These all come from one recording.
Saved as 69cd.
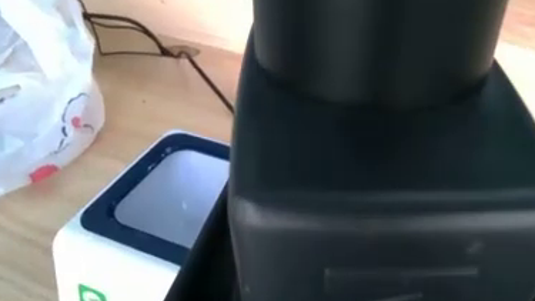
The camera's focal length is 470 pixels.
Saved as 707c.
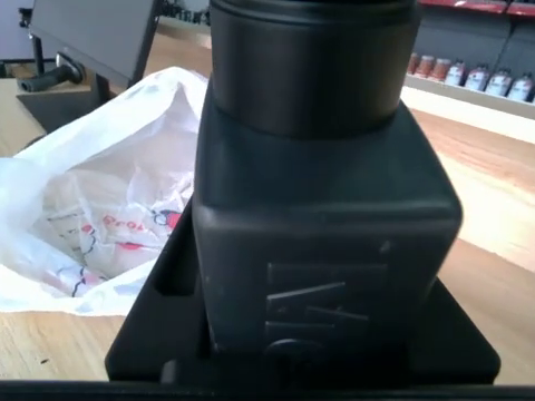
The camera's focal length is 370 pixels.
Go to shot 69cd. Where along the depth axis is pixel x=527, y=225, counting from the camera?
0.049 metres, roughly.
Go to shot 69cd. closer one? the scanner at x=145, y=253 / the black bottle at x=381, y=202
Looks like the black bottle.
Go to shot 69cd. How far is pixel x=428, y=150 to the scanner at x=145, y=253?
Around 0.181 metres.
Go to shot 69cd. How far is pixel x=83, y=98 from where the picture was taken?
It's roughly 0.376 metres from the lens.
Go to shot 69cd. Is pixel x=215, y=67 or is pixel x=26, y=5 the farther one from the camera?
I'd go with pixel x=215, y=67.
